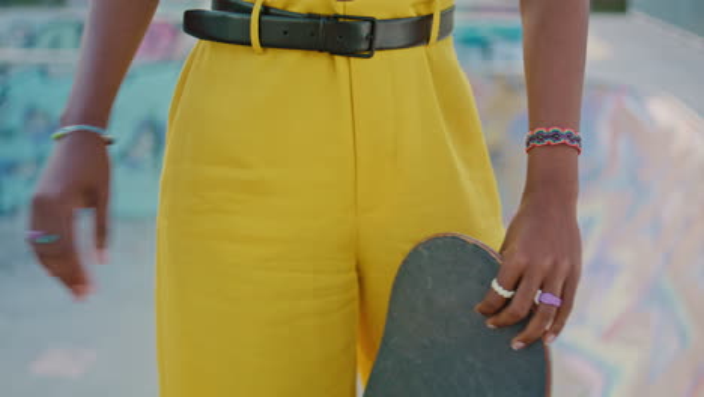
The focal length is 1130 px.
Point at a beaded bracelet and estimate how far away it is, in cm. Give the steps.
Pixel: (83, 128)
Opposite edges: (51, 134), (113, 139)
Size in the image = √((113 − 51)² + (139 − 134)²) = 62 px
Actual size ≈ 6.8 cm
Depth = focal length × actual size ÷ size in the image = 1130 × 6.8 ÷ 62 = 123.9 cm
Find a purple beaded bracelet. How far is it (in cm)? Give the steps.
Pixel: (552, 139)
Opposite edges: (525, 137), (581, 139)
Size in the image = √((581 − 525)² + (139 − 137)²) = 56 px
Actual size ≈ 5.8 cm
Depth = focal length × actual size ÷ size in the image = 1130 × 5.8 ÷ 56 = 117.0 cm
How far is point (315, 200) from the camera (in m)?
1.21
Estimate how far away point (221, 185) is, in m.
1.23
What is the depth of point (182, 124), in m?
1.26
